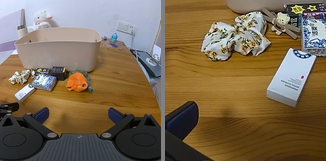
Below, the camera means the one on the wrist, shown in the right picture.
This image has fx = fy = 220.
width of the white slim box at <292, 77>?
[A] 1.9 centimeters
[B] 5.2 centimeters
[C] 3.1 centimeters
C
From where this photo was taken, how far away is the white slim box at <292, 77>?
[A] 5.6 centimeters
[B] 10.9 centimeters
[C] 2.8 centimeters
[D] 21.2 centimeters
D
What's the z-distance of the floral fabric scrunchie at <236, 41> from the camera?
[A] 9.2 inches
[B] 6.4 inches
A
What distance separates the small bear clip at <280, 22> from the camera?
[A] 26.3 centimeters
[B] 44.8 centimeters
A
